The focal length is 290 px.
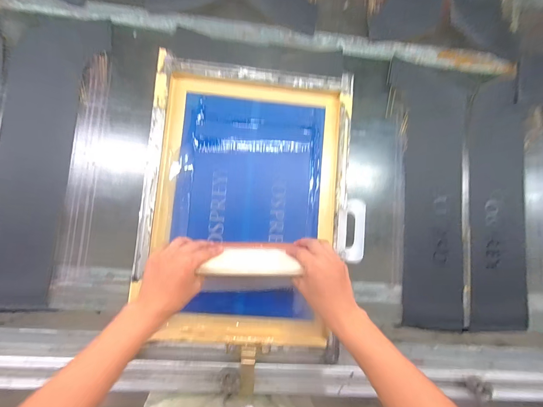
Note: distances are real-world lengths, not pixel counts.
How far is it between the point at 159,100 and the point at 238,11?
0.264m

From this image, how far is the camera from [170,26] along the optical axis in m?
0.592

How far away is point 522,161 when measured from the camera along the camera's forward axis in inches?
25.17

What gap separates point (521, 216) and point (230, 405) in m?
0.723

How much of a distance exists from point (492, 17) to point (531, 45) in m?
0.109

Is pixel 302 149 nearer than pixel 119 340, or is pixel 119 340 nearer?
pixel 119 340

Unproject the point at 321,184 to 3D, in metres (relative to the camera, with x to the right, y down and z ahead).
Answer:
(0.106, -0.041, 0.601)

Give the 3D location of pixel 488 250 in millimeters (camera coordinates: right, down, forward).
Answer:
(471, 103, 620)

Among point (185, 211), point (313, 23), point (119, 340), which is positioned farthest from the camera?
point (313, 23)

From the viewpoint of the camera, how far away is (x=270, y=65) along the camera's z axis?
61.5 centimetres

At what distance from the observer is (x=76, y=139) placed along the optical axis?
0.567 meters

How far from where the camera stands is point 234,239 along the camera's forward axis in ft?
1.905

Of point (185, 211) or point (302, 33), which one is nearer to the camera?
point (185, 211)

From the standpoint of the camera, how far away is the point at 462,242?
2.041ft

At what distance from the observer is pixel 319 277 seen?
1.395 ft

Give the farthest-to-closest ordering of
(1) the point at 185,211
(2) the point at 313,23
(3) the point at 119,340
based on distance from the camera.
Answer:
(2) the point at 313,23 > (1) the point at 185,211 > (3) the point at 119,340

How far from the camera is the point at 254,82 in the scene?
584 millimetres

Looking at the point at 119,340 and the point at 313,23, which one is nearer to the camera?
the point at 119,340

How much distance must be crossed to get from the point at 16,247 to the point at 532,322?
1.089 meters

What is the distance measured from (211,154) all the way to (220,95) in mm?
120

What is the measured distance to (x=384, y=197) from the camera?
617 mm

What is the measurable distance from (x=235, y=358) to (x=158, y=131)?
1.492ft

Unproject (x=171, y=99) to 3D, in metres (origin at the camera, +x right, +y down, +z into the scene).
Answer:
(-0.198, -0.206, 0.568)
